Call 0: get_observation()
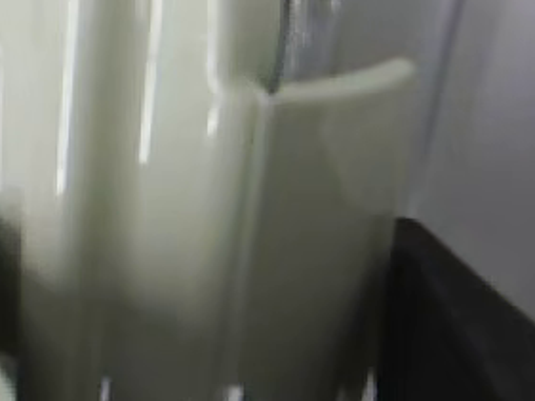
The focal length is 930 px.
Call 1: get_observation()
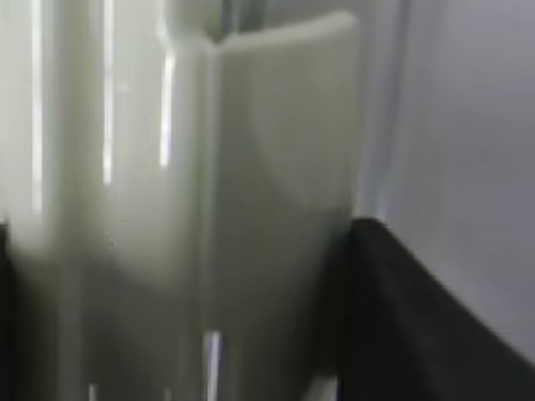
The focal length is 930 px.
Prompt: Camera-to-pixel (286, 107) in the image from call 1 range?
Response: 9.1 cm.

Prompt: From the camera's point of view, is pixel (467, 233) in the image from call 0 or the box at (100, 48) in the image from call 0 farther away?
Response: Looks like pixel (467, 233) in the image from call 0.

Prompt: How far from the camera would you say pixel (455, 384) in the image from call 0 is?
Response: About 9.3 cm.

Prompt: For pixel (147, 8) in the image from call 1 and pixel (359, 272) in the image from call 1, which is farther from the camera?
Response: The farther one is pixel (359, 272) in the image from call 1.

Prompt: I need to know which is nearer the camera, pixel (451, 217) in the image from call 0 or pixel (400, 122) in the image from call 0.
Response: Pixel (400, 122) in the image from call 0 is in front.

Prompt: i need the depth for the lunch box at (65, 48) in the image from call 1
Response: Looks like 9.1 cm.

